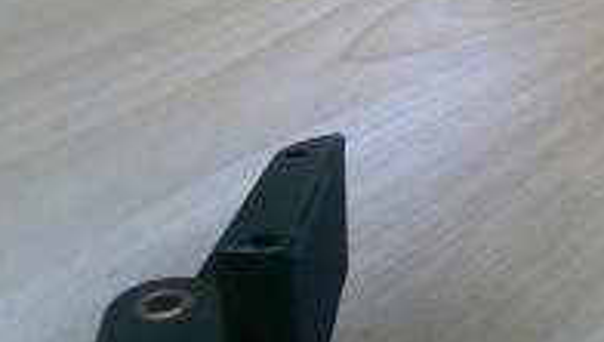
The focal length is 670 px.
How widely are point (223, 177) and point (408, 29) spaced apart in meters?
0.059

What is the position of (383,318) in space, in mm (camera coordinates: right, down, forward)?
(15, 27, 123)

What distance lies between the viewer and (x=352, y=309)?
0.124 meters

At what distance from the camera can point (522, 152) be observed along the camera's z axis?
14.4 cm

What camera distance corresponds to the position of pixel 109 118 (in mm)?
140

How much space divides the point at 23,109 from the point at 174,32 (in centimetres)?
3.4

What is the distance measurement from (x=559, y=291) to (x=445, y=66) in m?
0.059

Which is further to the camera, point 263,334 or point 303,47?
point 303,47

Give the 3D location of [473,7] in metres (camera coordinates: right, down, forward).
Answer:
(0.044, -0.042, 0.166)

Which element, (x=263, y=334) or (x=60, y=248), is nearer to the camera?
(x=263, y=334)

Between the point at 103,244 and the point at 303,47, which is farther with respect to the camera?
the point at 303,47

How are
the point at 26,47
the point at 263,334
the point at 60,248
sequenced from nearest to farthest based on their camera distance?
the point at 263,334 < the point at 60,248 < the point at 26,47

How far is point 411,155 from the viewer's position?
0.142 m

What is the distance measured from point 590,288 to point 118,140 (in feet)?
0.321

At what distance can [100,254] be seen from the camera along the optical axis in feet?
0.415

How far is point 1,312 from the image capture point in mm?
120

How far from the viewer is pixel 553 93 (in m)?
0.153

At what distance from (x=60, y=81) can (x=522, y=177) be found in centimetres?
9.8

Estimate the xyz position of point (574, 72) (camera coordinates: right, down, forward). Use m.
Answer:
(0.068, -0.025, 0.157)

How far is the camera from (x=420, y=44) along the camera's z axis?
157 mm

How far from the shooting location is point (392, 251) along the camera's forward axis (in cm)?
13.0

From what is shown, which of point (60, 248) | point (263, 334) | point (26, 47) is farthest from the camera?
point (26, 47)
